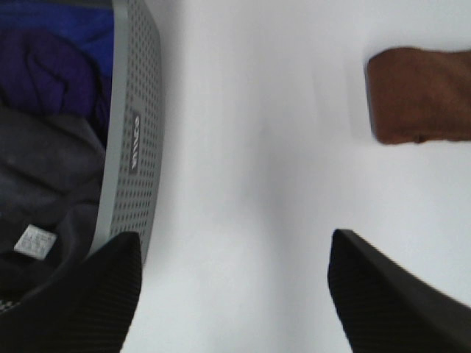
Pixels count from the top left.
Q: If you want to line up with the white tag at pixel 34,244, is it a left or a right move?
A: Left.
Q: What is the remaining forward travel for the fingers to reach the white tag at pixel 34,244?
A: Approx. 229 millimeters.
